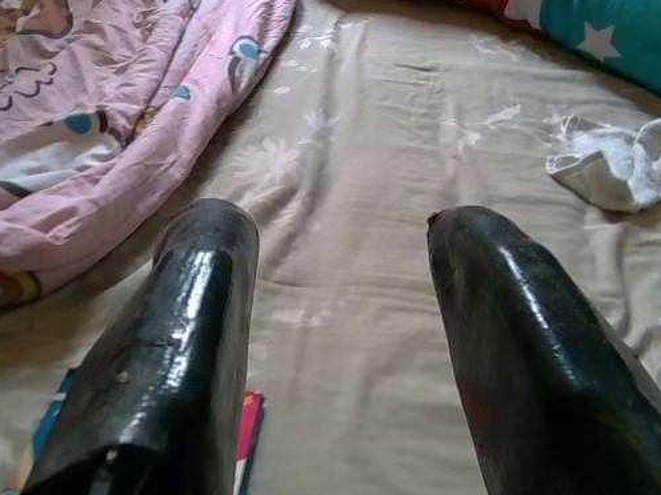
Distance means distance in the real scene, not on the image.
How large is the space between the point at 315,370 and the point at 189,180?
0.260 metres

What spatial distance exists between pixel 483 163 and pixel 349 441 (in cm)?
37.3

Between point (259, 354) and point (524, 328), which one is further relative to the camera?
point (259, 354)

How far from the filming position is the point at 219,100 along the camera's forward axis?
24.26 inches

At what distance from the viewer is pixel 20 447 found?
0.372m

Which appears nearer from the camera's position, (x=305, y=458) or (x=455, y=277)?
(x=455, y=277)

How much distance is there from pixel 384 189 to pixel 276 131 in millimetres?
158

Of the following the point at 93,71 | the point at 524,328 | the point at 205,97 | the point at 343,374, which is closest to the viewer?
the point at 524,328

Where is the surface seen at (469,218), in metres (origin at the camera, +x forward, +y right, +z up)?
(0.090, 0.023, 0.005)

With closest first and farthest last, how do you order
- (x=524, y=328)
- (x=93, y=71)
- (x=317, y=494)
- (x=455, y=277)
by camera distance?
(x=524, y=328)
(x=455, y=277)
(x=317, y=494)
(x=93, y=71)

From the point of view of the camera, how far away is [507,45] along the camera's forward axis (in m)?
0.808

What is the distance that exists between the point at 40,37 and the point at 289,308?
1.949 feet

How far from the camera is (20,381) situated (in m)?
0.406

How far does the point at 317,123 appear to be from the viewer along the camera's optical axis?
656mm

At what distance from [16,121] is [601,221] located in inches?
26.20

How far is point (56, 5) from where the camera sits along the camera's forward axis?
2.712 ft

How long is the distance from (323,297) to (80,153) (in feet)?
0.995

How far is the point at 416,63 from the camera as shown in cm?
77.1

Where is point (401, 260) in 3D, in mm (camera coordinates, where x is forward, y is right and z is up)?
(512, 68, -12)

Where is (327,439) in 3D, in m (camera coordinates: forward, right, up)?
(0.386, -0.002, -0.137)

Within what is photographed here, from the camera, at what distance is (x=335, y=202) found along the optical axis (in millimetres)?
562

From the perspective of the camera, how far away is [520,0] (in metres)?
0.791

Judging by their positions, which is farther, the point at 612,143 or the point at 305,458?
the point at 612,143
